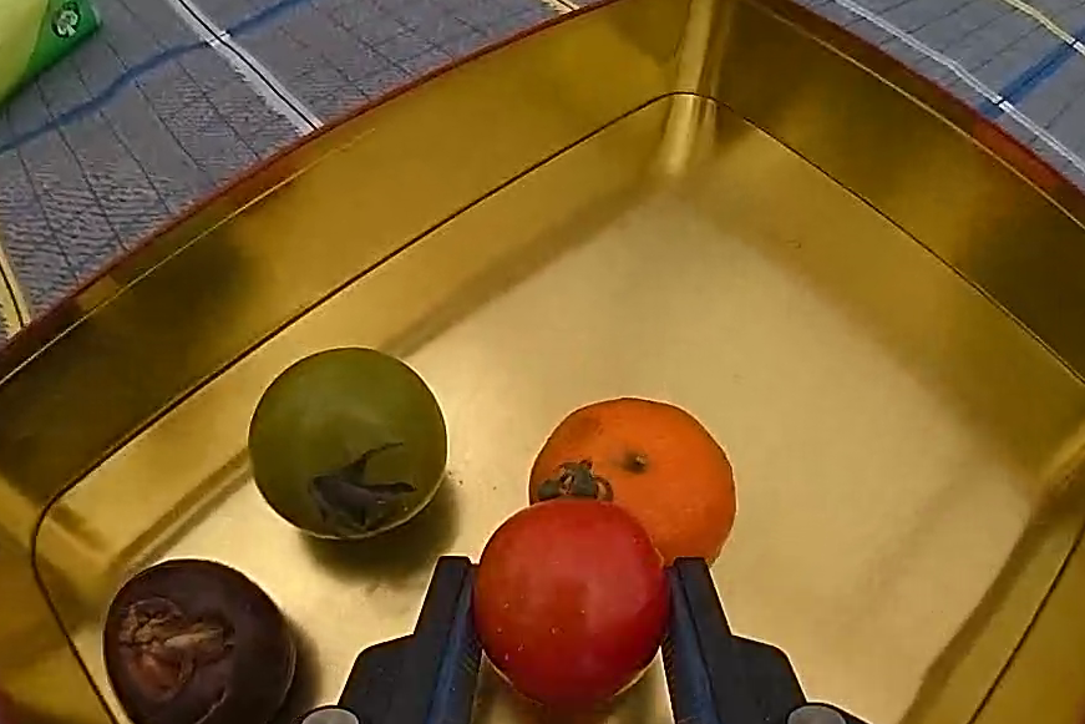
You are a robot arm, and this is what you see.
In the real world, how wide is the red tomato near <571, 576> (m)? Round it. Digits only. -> 0.03
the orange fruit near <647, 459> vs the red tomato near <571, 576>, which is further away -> orange fruit
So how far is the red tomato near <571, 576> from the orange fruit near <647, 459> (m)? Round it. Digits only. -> 0.04
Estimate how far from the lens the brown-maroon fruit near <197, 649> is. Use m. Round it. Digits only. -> 0.12
